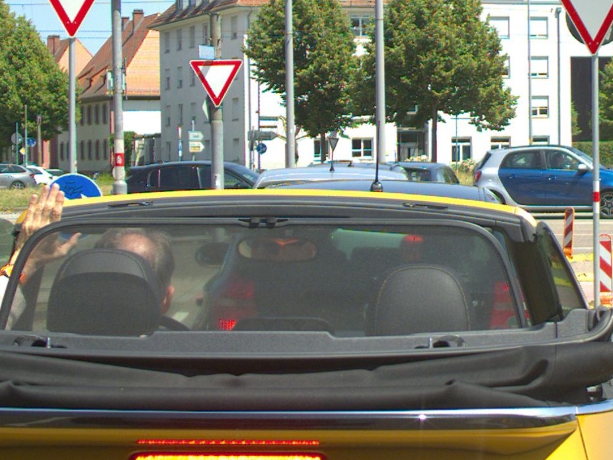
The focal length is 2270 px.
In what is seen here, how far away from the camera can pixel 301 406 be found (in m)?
3.71

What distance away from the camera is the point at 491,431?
3654 mm

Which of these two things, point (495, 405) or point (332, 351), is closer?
point (495, 405)

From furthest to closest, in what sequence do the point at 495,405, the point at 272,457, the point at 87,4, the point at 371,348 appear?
the point at 87,4
the point at 371,348
the point at 495,405
the point at 272,457

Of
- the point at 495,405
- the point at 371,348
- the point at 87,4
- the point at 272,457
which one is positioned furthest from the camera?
the point at 87,4

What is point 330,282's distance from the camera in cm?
467

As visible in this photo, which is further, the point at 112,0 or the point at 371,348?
the point at 112,0

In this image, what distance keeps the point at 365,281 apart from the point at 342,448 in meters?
1.19

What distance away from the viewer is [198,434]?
3631mm

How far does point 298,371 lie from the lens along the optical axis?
152 inches

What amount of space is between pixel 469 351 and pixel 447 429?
1000 mm

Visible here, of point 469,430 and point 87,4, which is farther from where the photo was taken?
point 87,4

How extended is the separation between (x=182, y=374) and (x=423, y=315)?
2.97 ft

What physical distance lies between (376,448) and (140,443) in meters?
0.37

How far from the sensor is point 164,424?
365cm

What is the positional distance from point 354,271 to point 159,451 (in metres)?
1.19

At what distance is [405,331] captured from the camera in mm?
4663

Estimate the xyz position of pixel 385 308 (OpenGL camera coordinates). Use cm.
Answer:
(16, -16, -463)

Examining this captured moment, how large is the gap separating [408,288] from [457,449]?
0.99 metres

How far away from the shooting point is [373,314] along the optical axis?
4.66 m

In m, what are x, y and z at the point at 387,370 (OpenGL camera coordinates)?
(0.14, -0.24, -3.86)

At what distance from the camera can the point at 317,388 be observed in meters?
3.77

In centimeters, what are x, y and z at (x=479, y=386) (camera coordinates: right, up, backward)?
(28, -26, -373)
